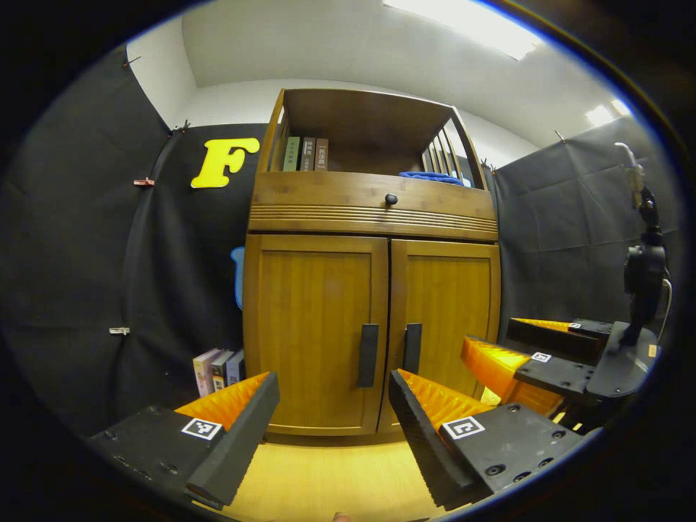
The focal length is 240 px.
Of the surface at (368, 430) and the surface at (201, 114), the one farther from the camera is the surface at (201, 114).
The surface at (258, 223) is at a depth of 44.0 cm.
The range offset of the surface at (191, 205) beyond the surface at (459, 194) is 30.7 cm.
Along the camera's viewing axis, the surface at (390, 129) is 76.0 cm out.
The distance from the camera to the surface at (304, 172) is 47.0 cm.
